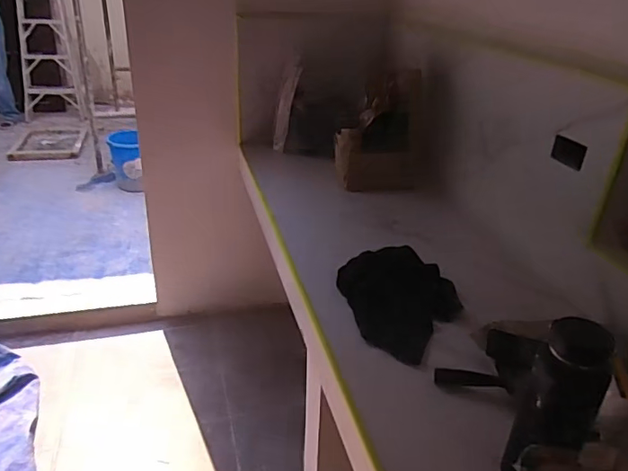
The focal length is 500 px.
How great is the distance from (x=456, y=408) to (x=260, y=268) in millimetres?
1783

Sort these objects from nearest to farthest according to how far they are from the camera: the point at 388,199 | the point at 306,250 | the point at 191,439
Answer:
1. the point at 306,250
2. the point at 388,199
3. the point at 191,439

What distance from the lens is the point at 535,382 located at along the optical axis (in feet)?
2.242

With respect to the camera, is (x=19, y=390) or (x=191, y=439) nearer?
(x=191, y=439)

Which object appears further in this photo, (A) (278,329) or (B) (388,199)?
(A) (278,329)

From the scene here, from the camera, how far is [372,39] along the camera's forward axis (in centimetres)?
207.9

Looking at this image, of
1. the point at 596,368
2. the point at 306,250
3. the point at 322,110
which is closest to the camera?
the point at 596,368

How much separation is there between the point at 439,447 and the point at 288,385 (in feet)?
4.102

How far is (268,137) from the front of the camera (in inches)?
90.07

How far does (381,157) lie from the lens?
1755 millimetres

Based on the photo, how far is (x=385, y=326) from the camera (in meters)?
1.086

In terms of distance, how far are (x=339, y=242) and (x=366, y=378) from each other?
605 millimetres

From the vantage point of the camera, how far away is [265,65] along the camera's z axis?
219.4 centimetres

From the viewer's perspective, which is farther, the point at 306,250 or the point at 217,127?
the point at 217,127

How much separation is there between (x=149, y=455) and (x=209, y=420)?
0.257 meters

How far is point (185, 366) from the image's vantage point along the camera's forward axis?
7.883 ft

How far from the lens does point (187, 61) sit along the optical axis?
228.1 cm

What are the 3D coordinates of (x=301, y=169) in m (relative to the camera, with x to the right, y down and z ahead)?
(-0.050, -0.264, 2.019)

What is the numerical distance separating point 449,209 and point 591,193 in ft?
1.780

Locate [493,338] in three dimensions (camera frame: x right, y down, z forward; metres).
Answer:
(0.362, 0.207, 1.017)

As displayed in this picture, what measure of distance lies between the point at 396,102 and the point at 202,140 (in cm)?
111.6

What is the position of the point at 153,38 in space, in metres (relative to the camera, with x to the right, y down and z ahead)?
(-0.692, -0.849, 2.170)

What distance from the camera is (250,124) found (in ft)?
7.469
